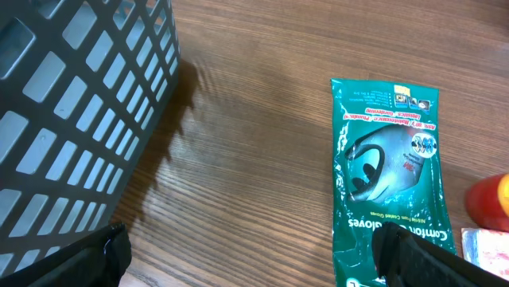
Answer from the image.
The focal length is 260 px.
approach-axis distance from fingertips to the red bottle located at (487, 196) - 143 millimetres.
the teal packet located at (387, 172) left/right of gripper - Right.
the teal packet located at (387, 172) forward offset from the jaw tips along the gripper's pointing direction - 183 millimetres.
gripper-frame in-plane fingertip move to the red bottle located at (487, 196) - 239 millimetres to the right / 91 millimetres down.
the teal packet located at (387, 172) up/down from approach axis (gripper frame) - 88 millimetres down.
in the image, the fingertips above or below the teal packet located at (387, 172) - Below.
